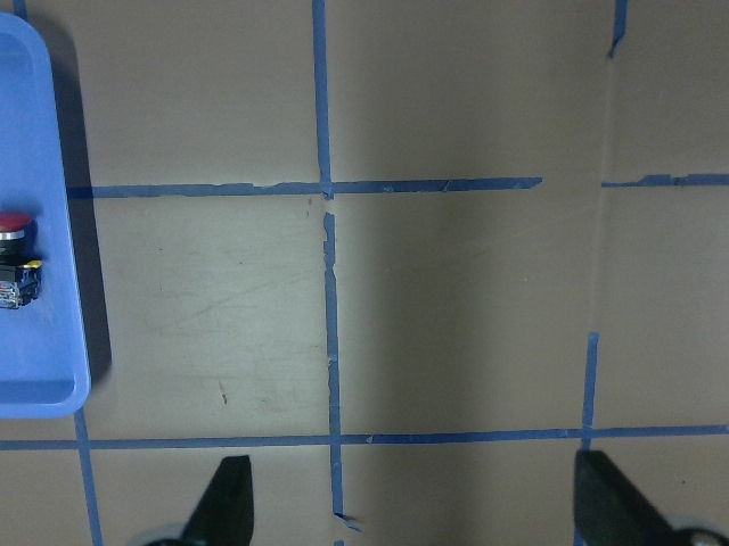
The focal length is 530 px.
(1) I need to know if the point at <42, 292> is closer than 10in to the camera. Return a boolean.
Solution: false
(2) Could you tell me how far apart the point at <42, 292> and the point at <173, 511> really are (inches)? A rough figure will do. Number only.
Solution: 10
(3) the point at <392, 510> vs the point at <214, 182>, which is further away
Solution: point at <392, 510>
(4) Let me know the depth of the point at <173, 511>. [inches] A rough figure will do. Number only.
Solution: 20
(5) Based on this photo, what's the distance between the point at <392, 510> and the point at <180, 106> (inches)? A rough figure will do. Number only.
Solution: 17
(6) What depth would a depth sensor at the camera report for the point at <2, 152> (inches)? A rough figure will do. Number only.
Solution: 17
(7) How far does the point at <519, 276> lie from the point of view of this shot (inches)? A rough figure will do. Number only.
Solution: 18
